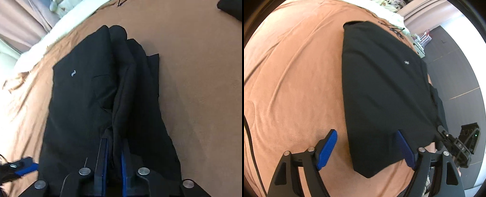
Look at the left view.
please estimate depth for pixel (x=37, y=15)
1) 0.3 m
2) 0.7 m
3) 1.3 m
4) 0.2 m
3) 1.3 m
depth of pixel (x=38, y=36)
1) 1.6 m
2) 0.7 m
1) 1.6 m
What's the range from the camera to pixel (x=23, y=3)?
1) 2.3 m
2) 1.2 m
2) 1.2 m
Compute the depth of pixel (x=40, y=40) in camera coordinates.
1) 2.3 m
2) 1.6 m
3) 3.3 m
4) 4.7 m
2) 1.6 m
